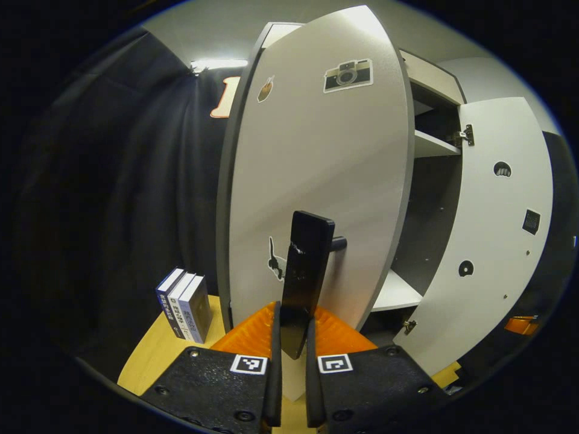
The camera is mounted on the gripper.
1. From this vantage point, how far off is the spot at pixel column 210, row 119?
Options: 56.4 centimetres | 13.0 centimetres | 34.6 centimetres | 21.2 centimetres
34.6 centimetres
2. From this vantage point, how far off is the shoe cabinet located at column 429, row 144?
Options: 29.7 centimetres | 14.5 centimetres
14.5 centimetres
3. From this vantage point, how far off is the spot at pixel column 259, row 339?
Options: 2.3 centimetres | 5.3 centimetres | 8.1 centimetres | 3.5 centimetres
8.1 centimetres
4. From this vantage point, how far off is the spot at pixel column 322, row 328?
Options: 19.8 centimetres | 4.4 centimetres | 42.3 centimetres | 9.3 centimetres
9.3 centimetres
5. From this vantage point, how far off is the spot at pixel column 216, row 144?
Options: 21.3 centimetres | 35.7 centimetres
35.7 centimetres
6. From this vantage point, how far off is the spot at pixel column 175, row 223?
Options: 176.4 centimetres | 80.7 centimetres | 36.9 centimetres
36.9 centimetres
